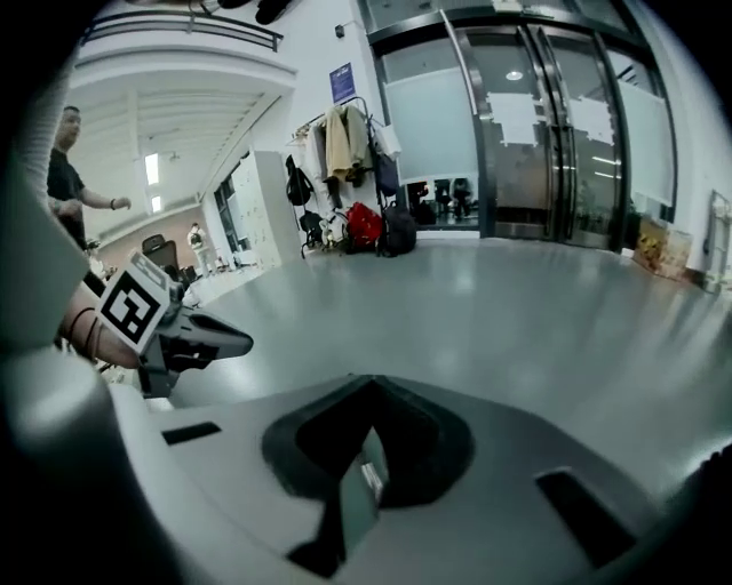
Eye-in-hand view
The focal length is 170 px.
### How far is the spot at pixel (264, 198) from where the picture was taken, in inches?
Around 81.0 in.

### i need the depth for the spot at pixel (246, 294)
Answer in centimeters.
131.8 cm.

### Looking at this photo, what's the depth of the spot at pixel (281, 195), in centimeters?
I'd estimate 225.6 cm.

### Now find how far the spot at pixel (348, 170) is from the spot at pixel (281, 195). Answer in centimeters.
Somewhere around 147.7 cm.

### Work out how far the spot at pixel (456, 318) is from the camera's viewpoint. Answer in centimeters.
That's 66.9 cm.

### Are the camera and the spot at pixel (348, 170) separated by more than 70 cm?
yes

